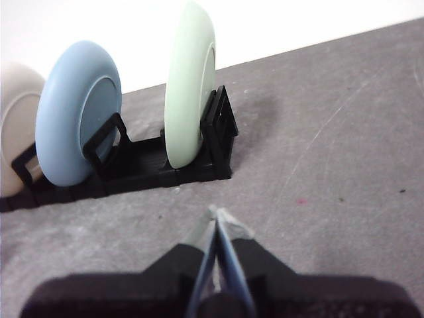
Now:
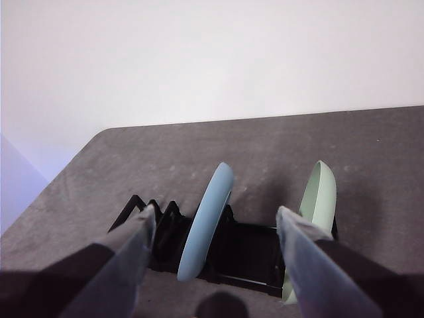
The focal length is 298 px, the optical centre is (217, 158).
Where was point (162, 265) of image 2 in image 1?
[37, 194]
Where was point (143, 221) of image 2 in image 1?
on the gripper
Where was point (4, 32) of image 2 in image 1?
out of view
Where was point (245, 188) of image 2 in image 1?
[147, 125]
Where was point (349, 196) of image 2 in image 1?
[248, 106]
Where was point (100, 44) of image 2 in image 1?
out of view
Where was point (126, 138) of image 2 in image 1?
hidden
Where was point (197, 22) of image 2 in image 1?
out of view
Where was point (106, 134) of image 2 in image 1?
out of view
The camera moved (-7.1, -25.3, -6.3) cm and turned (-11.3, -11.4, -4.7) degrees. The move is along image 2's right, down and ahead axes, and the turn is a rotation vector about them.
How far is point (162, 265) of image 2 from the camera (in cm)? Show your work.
Same point in image 1: (37, 194)
Lens distortion: small
Corrected for the turn = (37, 194) rotated by (11.3, 11.4, 4.7) degrees = (110, 123)
Disparity in y = 123 − 265 = -142 px
Pixels from centre = 123 − 158 = -35 px
Depth = (focal length × move down − pixels from centre × move ahead) / disparity = (298 × (-25.3) − (-35) × (-6.3)) / (-142) = (-7539.4 − 220.5) / (-142) = -7759.9 / (-142) = 54.6 cm
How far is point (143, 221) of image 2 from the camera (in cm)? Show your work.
Same point in image 1: it moves with the camera, so can't triangulate
Depth ≈ 11.2 cm
